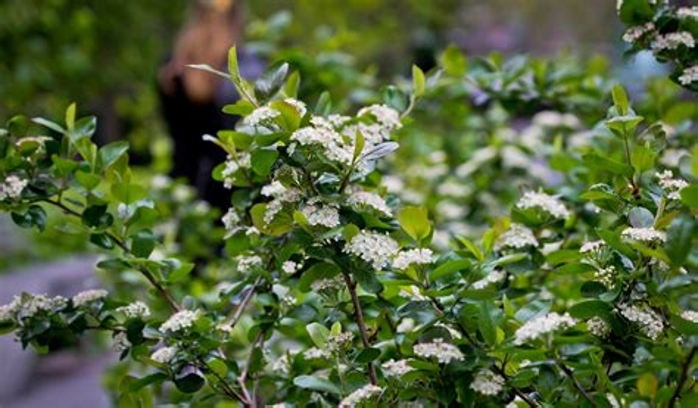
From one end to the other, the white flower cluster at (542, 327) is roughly 1.9 inches.
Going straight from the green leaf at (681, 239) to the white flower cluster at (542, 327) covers 5.2 inches.
